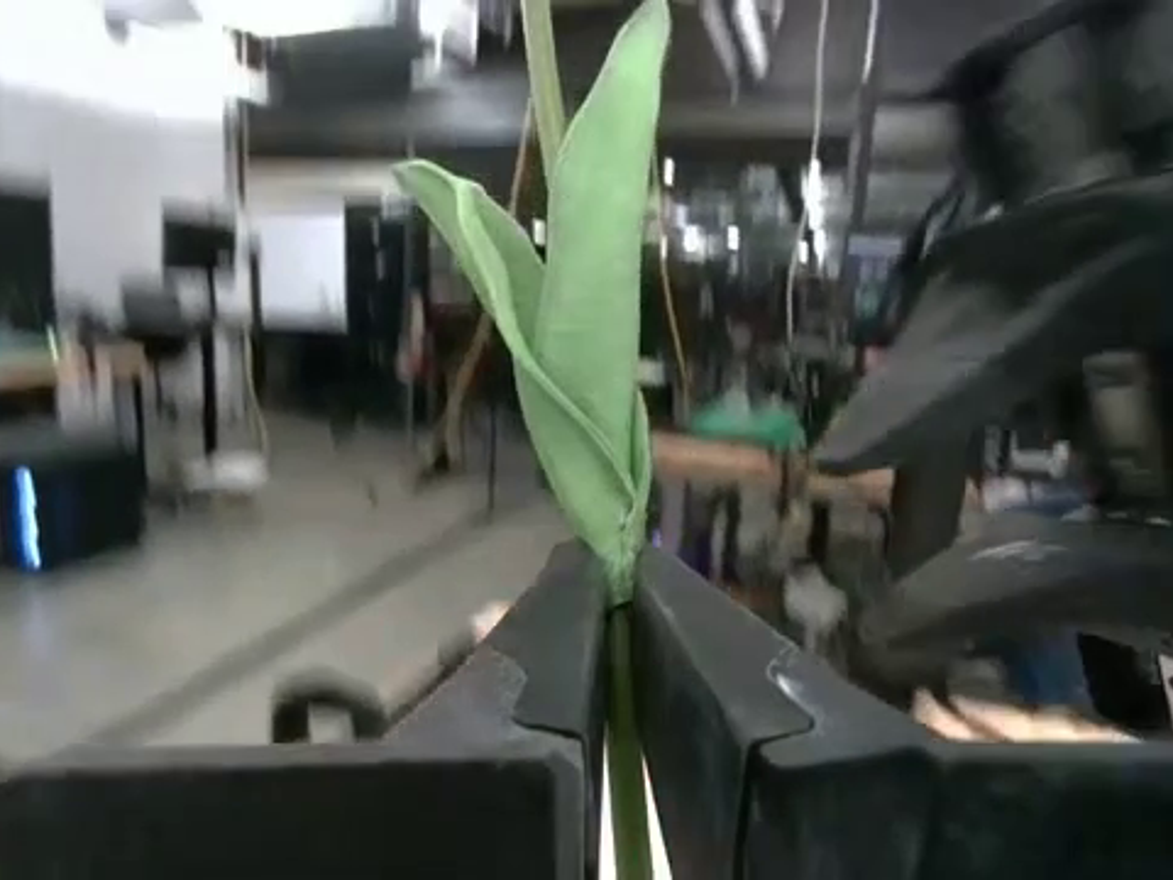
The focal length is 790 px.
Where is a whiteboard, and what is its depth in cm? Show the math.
Position in the image: (299, 233)
Endpoints: (298, 208), (305, 328)
Size in pixels = sqrt((305 - 298)**2 + (328 - 208)**2) = 120 px
True size ~ 78.9 cm
Distance = focal length * true size / size in pixels = 790 * 78.9 / 120 = 519.4 cm
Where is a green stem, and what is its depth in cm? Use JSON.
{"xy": [624, 781], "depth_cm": 9.6}
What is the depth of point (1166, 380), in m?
0.172
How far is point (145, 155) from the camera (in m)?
4.562
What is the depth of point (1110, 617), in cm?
16.7
